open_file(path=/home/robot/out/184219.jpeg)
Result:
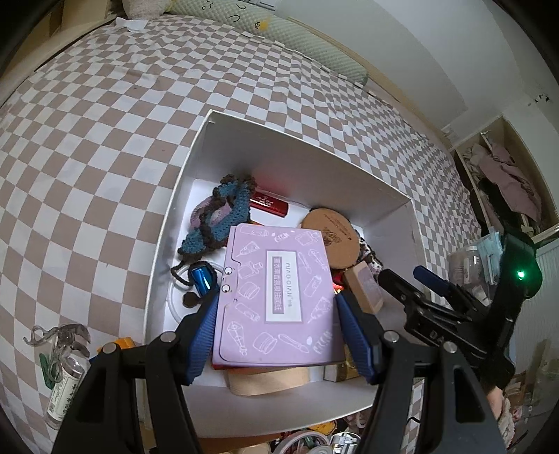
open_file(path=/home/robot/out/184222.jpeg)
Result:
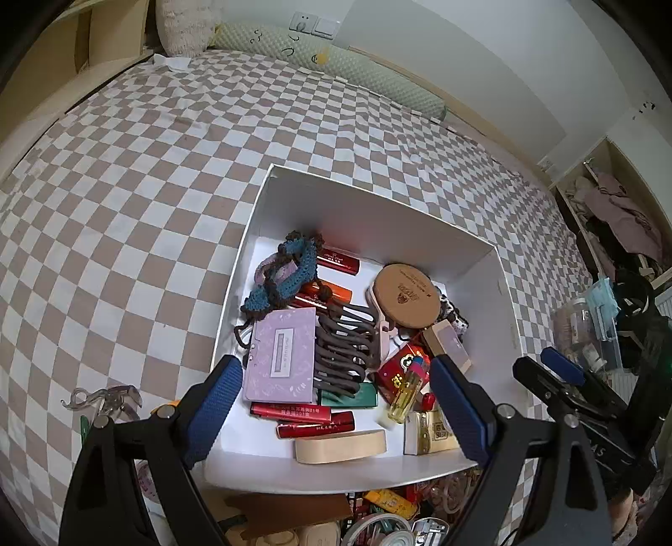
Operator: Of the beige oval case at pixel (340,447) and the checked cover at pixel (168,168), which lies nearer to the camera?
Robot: beige oval case
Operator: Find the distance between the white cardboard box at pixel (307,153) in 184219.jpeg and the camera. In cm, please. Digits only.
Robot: 22
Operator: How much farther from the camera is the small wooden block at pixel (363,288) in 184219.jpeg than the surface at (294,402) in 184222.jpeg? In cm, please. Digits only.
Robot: 6
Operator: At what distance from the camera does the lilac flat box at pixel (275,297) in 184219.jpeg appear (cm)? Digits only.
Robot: 11
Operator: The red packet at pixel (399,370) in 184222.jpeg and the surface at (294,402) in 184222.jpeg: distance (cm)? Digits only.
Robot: 13
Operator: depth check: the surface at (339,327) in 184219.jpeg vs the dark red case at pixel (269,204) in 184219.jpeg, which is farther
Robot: dark red case at pixel (269,204) in 184219.jpeg
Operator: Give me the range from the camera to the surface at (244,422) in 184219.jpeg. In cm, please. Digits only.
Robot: 11
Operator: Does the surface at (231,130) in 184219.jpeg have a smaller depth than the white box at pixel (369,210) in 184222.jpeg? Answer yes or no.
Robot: yes
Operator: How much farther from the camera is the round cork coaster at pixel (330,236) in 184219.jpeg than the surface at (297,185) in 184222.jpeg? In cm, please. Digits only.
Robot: 5
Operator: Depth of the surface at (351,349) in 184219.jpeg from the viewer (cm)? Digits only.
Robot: 8
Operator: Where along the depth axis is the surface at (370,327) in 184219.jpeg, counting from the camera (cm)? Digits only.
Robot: 8
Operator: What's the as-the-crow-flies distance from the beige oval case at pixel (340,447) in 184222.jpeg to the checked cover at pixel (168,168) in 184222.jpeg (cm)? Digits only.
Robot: 42
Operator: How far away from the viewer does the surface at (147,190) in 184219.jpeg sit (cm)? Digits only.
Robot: 23
